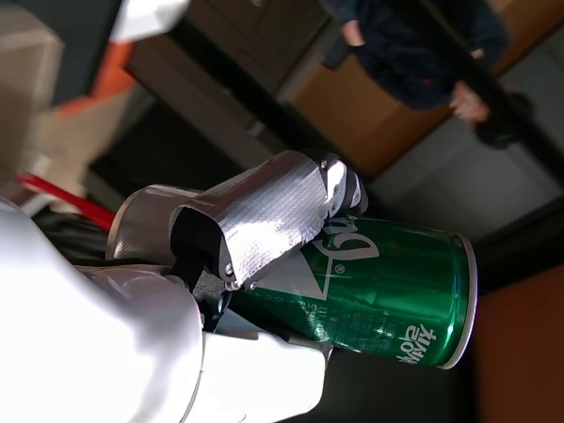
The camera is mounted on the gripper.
**How far back from the spot at column 53, row 196 is the spot at column 557, row 67 along the optical axis (meters)? Format: JSON**
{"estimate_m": 0.55}

**How far back from the spot at column 297, row 58 is the spot at column 339, row 366 along the optical axis (meters)? Format: JSON**
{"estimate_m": 0.94}

**How far back from the spot at column 201, row 34 is the spot at column 342, row 384 along the optical axis (meters)? Format: JSON**
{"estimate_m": 2.07}

**Less than 4.7 m from the camera: is that where the spot at column 442, row 390 is? Format: JSON**
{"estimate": true}

**How far is the spot at column 339, row 366 to the spot at column 557, row 67 (meters)? Format: JSON**
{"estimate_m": 2.19}

